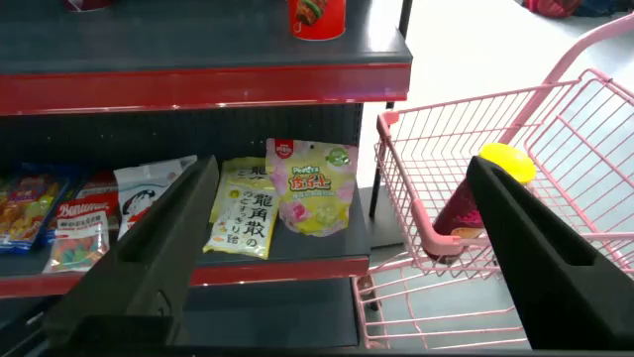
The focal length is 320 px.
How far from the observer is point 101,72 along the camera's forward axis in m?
0.334

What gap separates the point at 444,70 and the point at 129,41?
2.391m

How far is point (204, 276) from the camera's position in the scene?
2.137ft

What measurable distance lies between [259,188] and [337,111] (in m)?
0.253

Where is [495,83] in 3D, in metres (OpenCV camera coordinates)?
(1.283, -0.672, 2.270)

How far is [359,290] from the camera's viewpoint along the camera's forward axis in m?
1.033

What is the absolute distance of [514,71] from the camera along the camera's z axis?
7.807 ft

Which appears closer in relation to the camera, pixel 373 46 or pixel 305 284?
pixel 373 46

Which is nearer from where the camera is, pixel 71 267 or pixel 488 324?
pixel 71 267

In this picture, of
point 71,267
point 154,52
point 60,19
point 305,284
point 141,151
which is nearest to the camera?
point 154,52

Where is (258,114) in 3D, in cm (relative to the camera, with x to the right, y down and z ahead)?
(-12.9, -14.7, 73.9)

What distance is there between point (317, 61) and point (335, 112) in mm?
411

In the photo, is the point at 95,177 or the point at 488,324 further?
the point at 488,324

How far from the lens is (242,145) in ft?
2.617

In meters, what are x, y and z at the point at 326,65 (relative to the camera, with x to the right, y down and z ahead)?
(0.013, -0.119, 0.342)

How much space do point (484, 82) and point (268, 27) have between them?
7.597 feet

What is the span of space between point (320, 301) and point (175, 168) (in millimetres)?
572

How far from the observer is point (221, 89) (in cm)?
34.3

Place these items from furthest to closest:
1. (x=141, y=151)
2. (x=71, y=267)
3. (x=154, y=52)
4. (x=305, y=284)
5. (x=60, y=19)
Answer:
(x=305, y=284) → (x=141, y=151) → (x=71, y=267) → (x=60, y=19) → (x=154, y=52)

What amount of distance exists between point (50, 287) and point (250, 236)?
0.410 meters

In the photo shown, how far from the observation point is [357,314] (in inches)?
37.77

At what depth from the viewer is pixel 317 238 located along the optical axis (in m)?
0.681

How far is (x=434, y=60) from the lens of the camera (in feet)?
8.047
